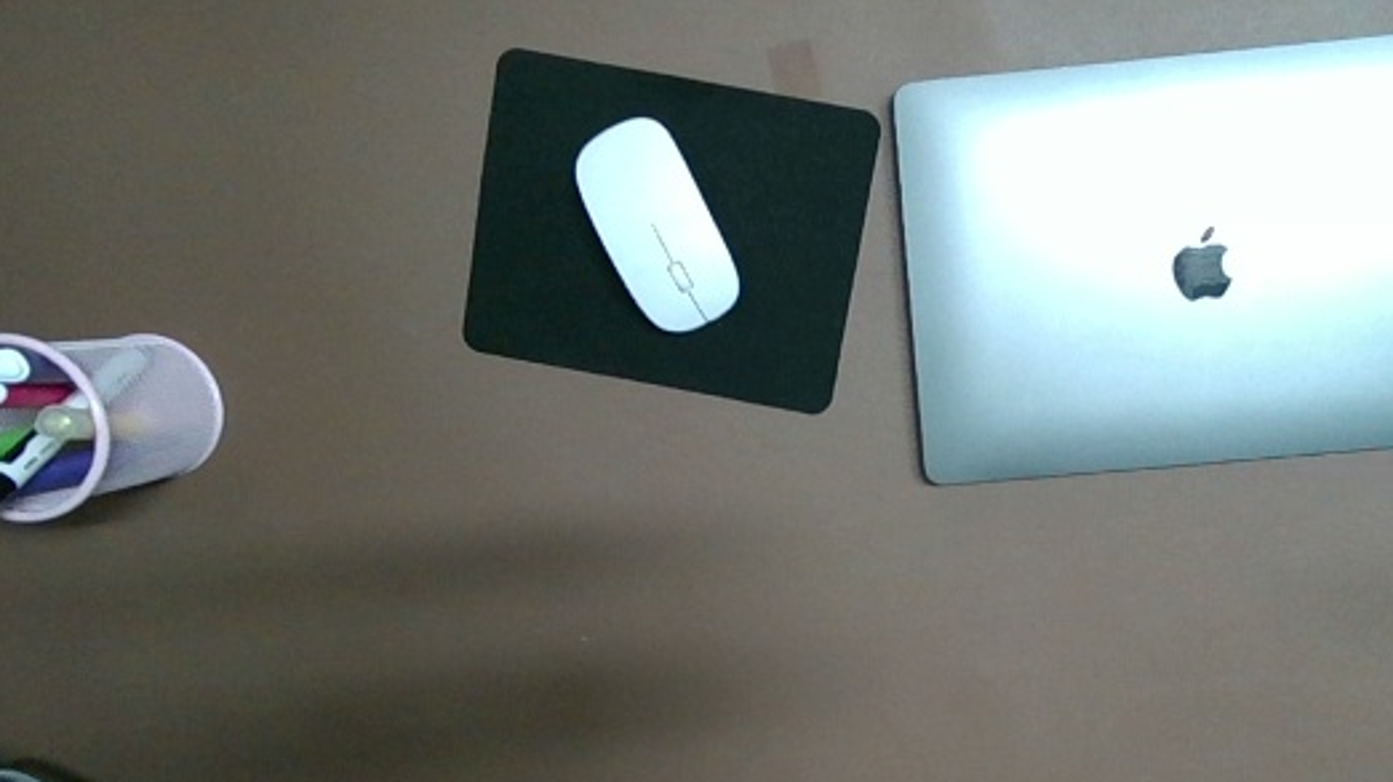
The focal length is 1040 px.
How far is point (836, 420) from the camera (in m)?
0.565
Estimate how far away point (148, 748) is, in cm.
61.1
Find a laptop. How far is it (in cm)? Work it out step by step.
Pixel: (1202, 257)
Edges: (1189, 57), (1224, 459)
Span in pixels = √((1224 - 1189)² + (459 - 57)²) = 404 px
Physical span ≈ 20.8 cm
Depth = focal length · physical span / span in pixels = 1040 · 20.8 / 404 = 53.5 cm
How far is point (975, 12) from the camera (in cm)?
52.9
